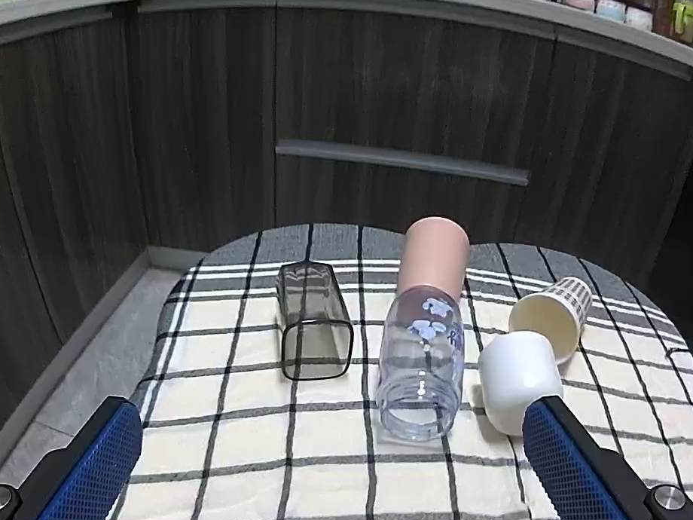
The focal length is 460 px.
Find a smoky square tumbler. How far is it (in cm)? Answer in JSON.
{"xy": [312, 321], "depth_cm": 35.3}
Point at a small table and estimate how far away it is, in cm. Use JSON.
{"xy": [237, 435], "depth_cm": 33.5}
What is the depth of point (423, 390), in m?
0.312
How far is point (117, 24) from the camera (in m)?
0.884
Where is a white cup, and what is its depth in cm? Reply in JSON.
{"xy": [518, 376], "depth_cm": 32.3}
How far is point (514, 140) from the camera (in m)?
0.938
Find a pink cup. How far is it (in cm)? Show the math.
Location: (433, 252)
Opposite edges: (401, 253), (468, 262)
Apparent span = √((468 - 401)² + (262 - 253)²) = 68 px
True span ≈ 7.0 cm
Distance = focal length · true span / apparent span = 460 · 7.0 / 68 = 47.4 cm
